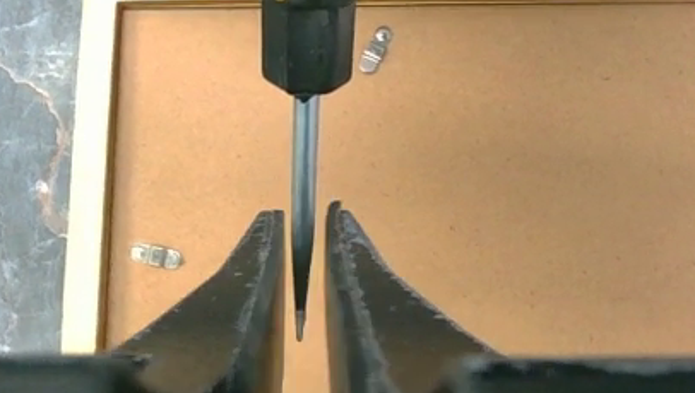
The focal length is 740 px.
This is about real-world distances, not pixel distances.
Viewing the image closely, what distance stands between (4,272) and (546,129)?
24.7 centimetres

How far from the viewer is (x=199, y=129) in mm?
323

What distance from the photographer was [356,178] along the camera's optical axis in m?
0.32

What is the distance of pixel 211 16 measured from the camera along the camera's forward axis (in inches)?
12.90

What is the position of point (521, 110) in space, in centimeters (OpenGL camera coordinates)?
(7.5, 3.8, -32.1)

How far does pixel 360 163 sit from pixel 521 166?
0.07m

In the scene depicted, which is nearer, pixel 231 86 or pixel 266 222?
pixel 266 222

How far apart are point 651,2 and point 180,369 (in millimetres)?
310

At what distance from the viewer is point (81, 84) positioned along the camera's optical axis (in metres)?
0.32

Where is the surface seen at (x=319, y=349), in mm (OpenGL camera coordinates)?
(-12, -63, -313)

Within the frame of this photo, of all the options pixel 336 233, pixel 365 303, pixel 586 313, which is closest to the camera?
pixel 365 303

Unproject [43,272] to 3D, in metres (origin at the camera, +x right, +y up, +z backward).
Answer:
(-0.136, -0.034, -0.326)

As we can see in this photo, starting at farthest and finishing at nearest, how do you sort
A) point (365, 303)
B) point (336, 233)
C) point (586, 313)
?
point (586, 313), point (336, 233), point (365, 303)

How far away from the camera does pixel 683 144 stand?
0.32 m

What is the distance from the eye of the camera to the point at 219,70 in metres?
0.33

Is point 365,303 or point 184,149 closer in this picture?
point 365,303

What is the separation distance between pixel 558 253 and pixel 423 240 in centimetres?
5.6

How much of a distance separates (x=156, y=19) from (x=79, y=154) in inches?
2.75

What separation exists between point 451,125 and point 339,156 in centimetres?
5.0

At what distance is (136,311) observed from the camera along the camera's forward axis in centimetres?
31.7

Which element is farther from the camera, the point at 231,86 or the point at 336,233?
the point at 231,86

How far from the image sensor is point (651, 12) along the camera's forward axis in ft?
1.07

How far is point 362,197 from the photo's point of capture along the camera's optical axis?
318 mm
